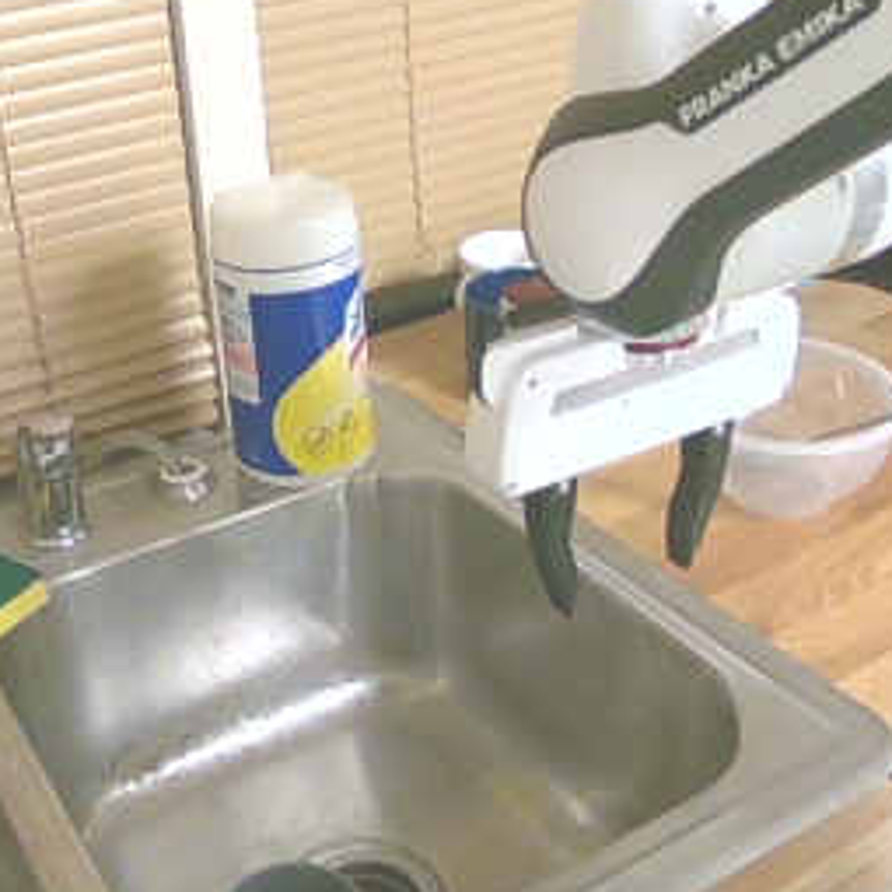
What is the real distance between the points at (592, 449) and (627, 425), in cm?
2.4
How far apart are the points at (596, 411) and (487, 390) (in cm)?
6.2
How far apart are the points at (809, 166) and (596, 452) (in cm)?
27.5
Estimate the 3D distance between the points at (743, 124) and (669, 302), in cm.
8.2
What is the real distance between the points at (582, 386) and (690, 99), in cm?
22.9
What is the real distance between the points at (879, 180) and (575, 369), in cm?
17.8
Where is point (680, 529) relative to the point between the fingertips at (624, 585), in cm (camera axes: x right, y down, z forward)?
3.4, -3.0, 0.9
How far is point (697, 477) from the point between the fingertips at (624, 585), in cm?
7.6
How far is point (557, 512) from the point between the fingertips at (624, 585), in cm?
9.4
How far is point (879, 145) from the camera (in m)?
0.465
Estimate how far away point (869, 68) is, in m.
0.446
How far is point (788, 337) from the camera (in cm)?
75.0
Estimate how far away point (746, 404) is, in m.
0.758
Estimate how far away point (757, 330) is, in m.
0.746
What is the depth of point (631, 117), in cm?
52.7
